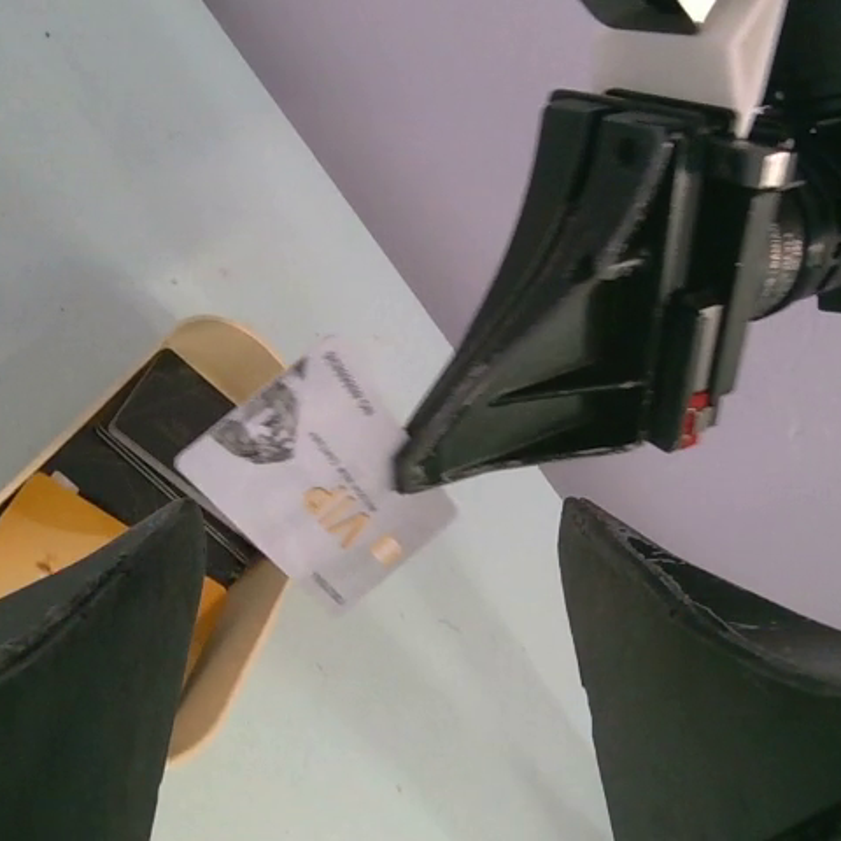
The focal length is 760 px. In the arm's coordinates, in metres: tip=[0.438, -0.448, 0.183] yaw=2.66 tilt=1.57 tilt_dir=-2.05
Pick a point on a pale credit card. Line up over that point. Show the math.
Pale credit card: at (288, 465)
Spot straight below the gripper: (7, 715)
Gap right in the picture ≈ 0.011 m
Gap up in the picture ≈ 0.042 m
Picture right, in the arm's axes = (cos(yaw), sin(yaw)) = (cos(2.66), sin(2.66)) = (-0.886, 0.463)
Picture up, in the arm's axes = (-sin(yaw), cos(yaw)) = (-0.463, -0.886)
Move = gap right · picture right + gap up · picture up = 0.011 · (-0.886, 0.463) + 0.042 · (-0.463, -0.886) = (-0.029, -0.032) m
Goal = tip + move = (0.438, -0.448) + (-0.029, -0.032) = (0.409, -0.480) m
Distance to move = √((-0.029)² + (-0.032)²) = 0.043 m
Lined up before the move (within 0.02 m)? 0.043 ≥ 0.02, so no
